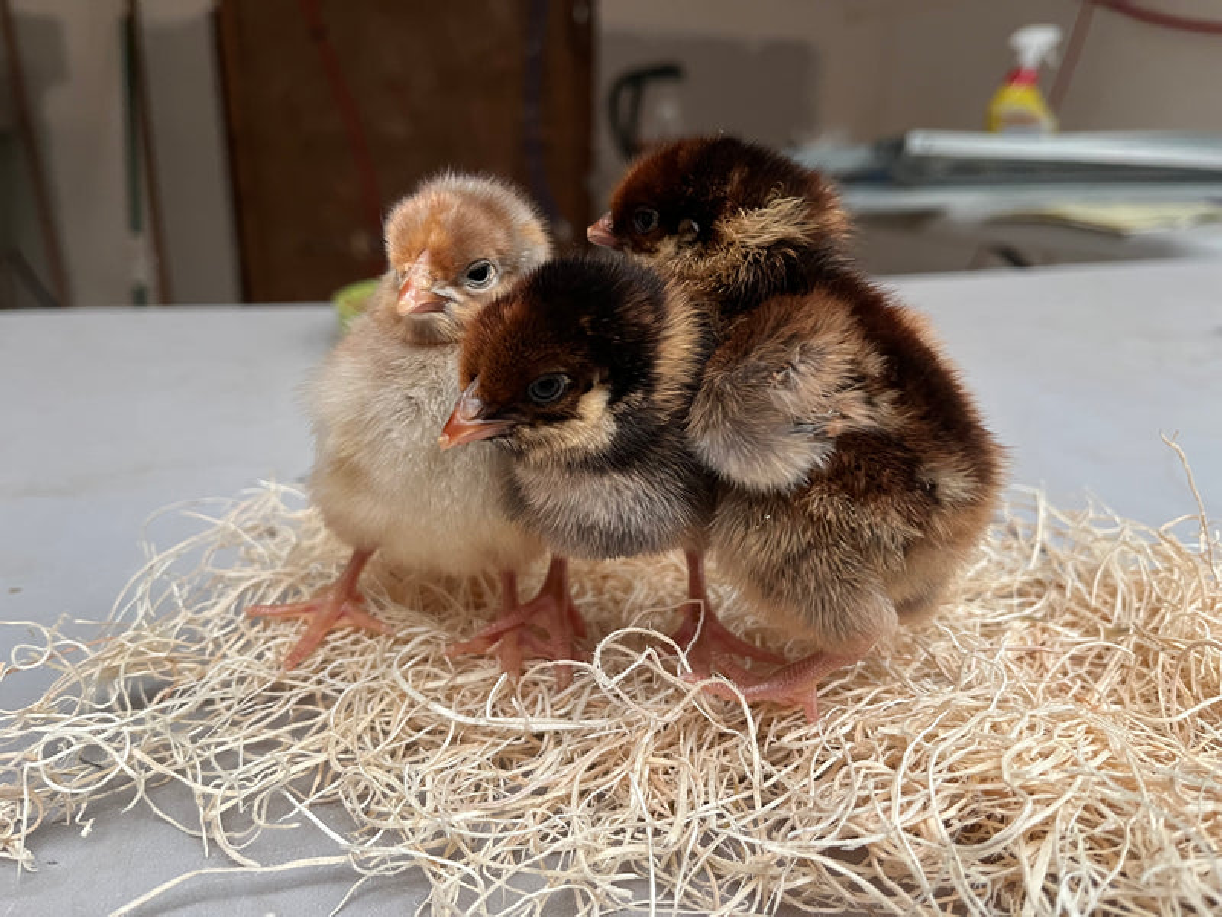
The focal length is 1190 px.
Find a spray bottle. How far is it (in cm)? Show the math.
Position in the image: (1025, 84)
Opposite edges: (1015, 130), (1039, 26)
Size in pixels = √((1039 − 1015)² + (130 − 26)²) = 107 px
True size ≈ 24.0 cm
Depth = focal length × true size / size in pixels = 1190 × 24.0 / 107 = 266.9 cm
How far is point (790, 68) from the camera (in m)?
3.76
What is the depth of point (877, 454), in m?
0.71
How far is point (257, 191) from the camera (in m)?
2.96
